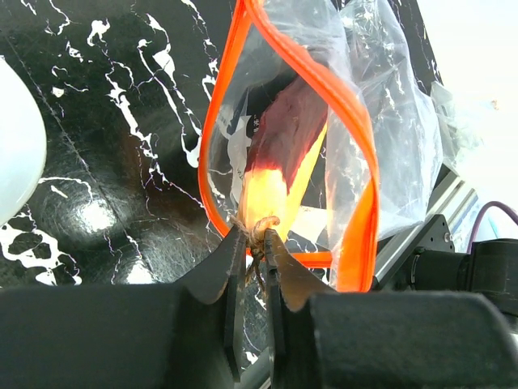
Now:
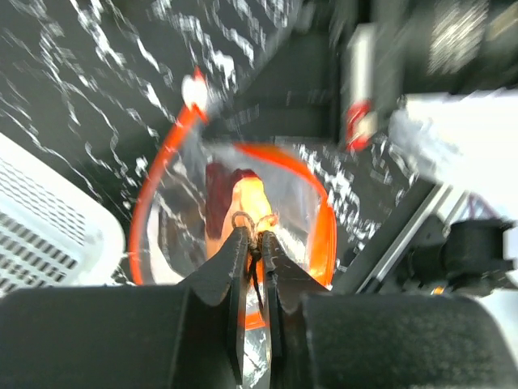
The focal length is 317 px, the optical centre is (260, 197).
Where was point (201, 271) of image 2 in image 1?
on the gripper
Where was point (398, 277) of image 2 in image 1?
[397, 282]
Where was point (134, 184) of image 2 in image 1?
[80, 59]
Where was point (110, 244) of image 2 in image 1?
[7, 155]
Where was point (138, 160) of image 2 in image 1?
[95, 19]
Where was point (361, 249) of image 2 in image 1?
hidden
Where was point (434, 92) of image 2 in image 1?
out of view
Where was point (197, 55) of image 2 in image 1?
out of view
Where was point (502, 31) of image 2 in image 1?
out of view
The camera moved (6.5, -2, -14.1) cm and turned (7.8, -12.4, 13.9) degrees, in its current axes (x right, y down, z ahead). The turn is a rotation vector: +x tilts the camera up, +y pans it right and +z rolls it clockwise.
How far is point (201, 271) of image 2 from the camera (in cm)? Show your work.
Match in image 1: it moves with the camera, so can't triangulate
Depth by eye ≈ 9.3 cm
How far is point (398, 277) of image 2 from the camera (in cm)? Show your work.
Match in image 1: (397, 282)
Lens distortion: small
Without the rotation = (397, 282) rotated by (-7.8, 12.4, -13.9) degrees = (523, 294)
Shift in x = 523 − 398 = 125 px
Pixels from centre = 523 − 260 = 263 px
Depth = (focal length × move right − pixels from centre × move ahead) / shift = (317 × 6.5 − 263 × (-14.1)) / 125 = (2060.5 − (-3708.3)) / 125 = 5768.8 / 125 = 46.2 cm
